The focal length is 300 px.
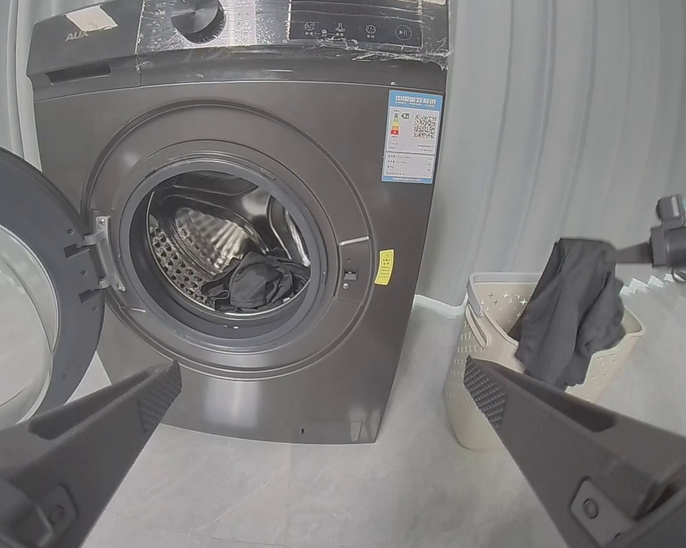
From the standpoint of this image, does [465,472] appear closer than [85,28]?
No

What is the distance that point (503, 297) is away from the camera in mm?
719

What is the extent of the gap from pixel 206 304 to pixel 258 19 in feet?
1.601

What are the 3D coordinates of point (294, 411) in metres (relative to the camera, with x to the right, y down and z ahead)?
(-0.093, 0.279, 0.588)

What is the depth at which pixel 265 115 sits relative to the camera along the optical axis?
0.314m

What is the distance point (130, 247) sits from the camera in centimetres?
39.9

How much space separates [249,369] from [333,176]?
0.371m

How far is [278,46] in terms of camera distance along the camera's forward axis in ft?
0.867

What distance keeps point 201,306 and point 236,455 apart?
364 millimetres

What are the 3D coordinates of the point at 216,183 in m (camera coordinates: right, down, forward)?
(-0.281, -0.195, 0.613)

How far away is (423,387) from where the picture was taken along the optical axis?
2.772ft

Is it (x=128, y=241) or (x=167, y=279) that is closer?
(x=128, y=241)

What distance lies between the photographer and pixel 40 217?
0.278 m

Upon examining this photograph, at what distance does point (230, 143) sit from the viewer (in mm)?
335

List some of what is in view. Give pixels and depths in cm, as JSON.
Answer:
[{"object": "drum", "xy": [205, 234], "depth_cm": 67.1}, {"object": "dial", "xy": [198, 13], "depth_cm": 22.9}]

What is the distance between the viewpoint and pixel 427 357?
94.8 cm

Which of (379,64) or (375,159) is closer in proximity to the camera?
(379,64)
